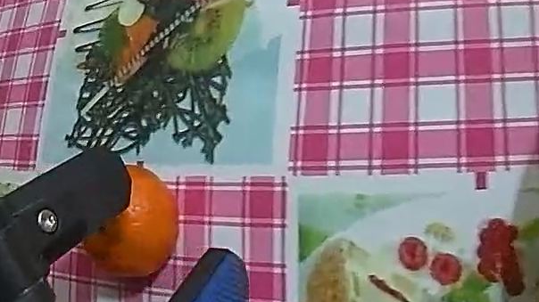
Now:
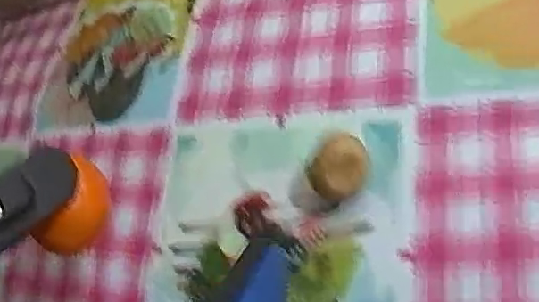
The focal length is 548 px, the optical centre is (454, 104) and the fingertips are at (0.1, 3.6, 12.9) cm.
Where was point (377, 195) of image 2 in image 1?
out of view
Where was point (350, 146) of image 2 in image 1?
out of view
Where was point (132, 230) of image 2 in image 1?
[41, 22]
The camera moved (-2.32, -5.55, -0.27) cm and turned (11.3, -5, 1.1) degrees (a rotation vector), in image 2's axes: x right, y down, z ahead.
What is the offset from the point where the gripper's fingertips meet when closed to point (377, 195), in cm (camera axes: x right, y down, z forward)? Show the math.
Same point in image 1: out of view, so can't triangulate
Depth: about 21.8 cm
Right of the camera = (x - centre x) * depth / focal length = (377 - 454) * 21.8 / 548 = -3.1 cm
Down from the camera = (y - centre y) * depth / focal length = (195 - 104) * 21.8 / 548 = 3.6 cm
From the fingertips = (right, down, depth) - fingertips = (-3.1, 3.6, 21.8) - (0.1, 3.6, 12.9) = (-3.2, 0.0, 8.9) cm
Between the fingers? no
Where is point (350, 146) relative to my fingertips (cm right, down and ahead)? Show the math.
Same point in image 1: out of view, so can't triangulate
Depth: about 20.7 cm
Right of the camera = (x - centre x) * depth / focal length = (350 - 454) * 20.7 / 548 = -3.9 cm
Down from the camera = (y - centre y) * depth / focal length = (146 - 104) * 20.7 / 548 = 1.6 cm
From the fingertips = (right, down, depth) - fingertips = (-3.9, 1.6, 20.7) - (0.1, 3.6, 12.9) = (-4.0, -2.0, 7.8) cm
Between the fingers? no
